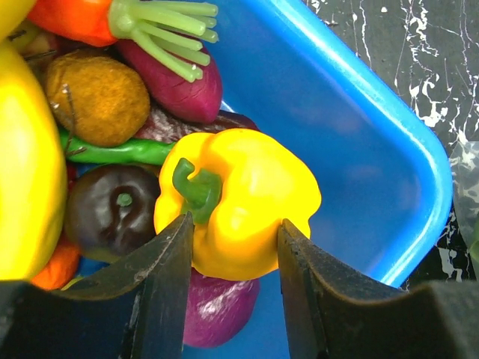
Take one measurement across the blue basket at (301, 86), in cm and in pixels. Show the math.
Real size ≈ 15.8 cm
Edges: (215, 28), (432, 245)
Apparent size = √((432 − 215)² + (245 − 28)²) = 307 px
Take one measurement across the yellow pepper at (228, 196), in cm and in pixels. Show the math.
Real size ≈ 6.6 cm
Edges: (175, 145), (275, 241)
Apparent size = √((275 − 175)² + (241 − 145)²) = 139 px
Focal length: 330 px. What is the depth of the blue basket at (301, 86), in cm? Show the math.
Distance from the camera = focal length × real size / apparent size = 330 × 15.8 / 307 = 17.0 cm
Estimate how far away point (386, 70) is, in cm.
27.5
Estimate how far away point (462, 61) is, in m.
0.28
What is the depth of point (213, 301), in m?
0.19
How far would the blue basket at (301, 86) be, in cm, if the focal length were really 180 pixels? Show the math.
Distance from the camera = focal length × real size / apparent size = 180 × 15.8 / 307 = 9.3 cm
